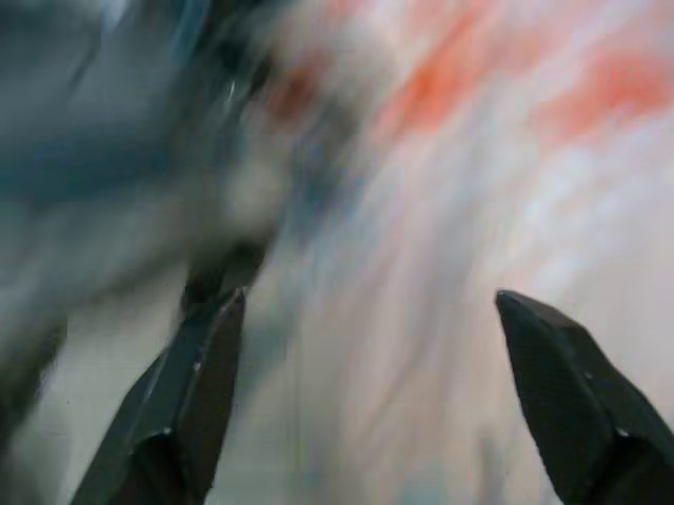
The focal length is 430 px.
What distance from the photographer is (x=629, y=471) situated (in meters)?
0.070

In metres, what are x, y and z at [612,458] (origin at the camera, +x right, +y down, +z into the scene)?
(0.045, 0.034, 0.070)

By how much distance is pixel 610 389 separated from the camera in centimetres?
7.1

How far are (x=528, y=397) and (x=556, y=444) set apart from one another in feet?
0.037

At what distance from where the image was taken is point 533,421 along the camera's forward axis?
0.093m

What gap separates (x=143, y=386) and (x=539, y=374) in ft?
0.258

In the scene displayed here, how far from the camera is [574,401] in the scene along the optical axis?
83mm

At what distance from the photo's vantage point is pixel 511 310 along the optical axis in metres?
0.098

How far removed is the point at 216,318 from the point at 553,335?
0.219 ft

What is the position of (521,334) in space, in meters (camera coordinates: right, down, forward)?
(0.040, 0.018, 0.093)

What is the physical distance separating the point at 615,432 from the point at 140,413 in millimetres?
74

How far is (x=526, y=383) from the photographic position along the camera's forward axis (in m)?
0.095

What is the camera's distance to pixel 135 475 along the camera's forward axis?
2.46 inches

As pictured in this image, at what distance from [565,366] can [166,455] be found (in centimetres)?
7.2

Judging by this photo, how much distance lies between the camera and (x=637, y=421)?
0.065 m

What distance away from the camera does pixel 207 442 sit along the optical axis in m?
0.077

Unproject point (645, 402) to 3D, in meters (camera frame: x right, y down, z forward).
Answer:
(0.050, 0.025, 0.069)
